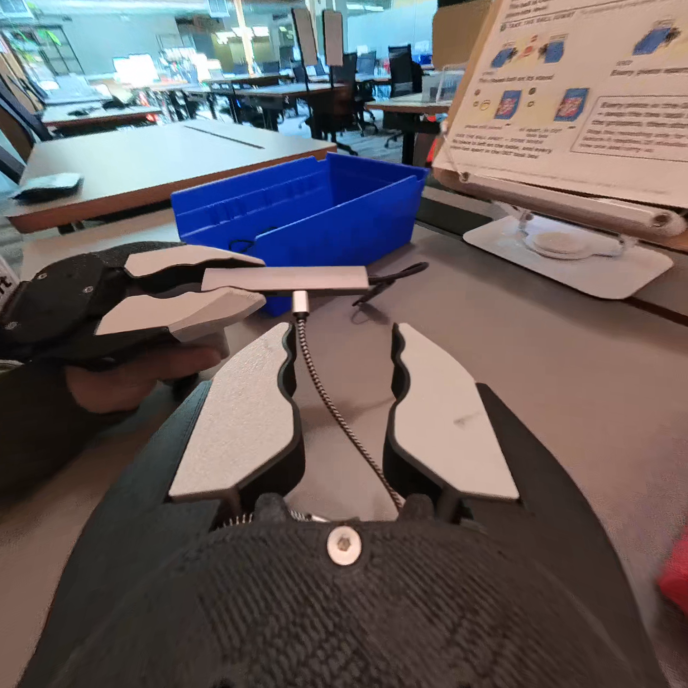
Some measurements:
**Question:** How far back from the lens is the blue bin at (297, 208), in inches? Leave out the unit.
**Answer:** 19.8

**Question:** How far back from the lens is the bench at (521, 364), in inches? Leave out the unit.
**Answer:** 10.7

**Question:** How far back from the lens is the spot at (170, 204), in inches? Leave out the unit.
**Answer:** 26.5

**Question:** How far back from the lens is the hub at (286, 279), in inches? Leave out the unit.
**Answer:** 7.2

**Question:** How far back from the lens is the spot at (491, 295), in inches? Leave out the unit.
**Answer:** 13.9

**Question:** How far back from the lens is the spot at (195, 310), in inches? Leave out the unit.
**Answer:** 6.5

